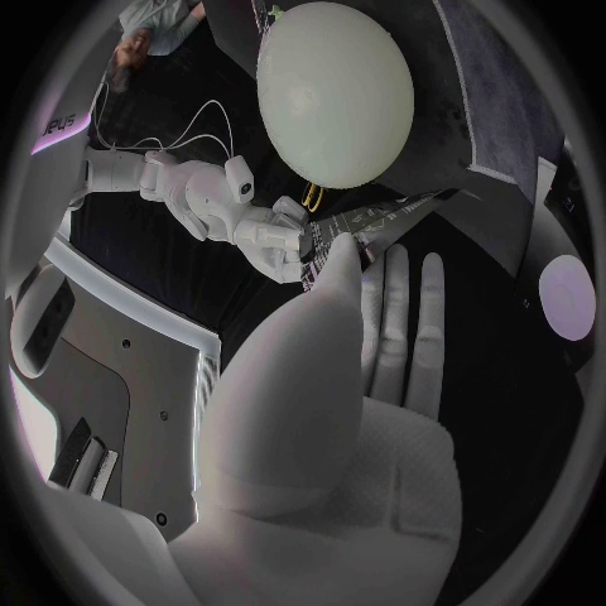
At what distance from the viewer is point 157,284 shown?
1.19m

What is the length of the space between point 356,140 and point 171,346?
5.570 ft

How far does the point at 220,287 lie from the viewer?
1.41 meters

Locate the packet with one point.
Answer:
(383, 220)

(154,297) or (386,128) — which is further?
(154,297)

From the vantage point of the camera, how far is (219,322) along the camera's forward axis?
5.378ft

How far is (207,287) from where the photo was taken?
4.493 ft

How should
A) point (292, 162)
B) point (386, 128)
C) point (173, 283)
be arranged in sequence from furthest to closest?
point (173, 283) → point (292, 162) → point (386, 128)

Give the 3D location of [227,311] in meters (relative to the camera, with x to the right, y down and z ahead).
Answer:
(-0.746, 0.057, 1.565)

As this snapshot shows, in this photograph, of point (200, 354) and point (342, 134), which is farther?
point (200, 354)

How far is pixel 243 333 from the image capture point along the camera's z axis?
1.33 metres

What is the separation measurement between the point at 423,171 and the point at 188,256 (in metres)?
1.47

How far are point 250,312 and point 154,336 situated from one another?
0.90 m

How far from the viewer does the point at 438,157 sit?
15.3 cm

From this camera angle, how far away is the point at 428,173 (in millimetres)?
195

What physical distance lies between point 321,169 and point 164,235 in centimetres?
140.6

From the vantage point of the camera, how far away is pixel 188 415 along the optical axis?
1.07 meters

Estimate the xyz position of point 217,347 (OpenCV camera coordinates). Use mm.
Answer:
(-885, 358, 1592)
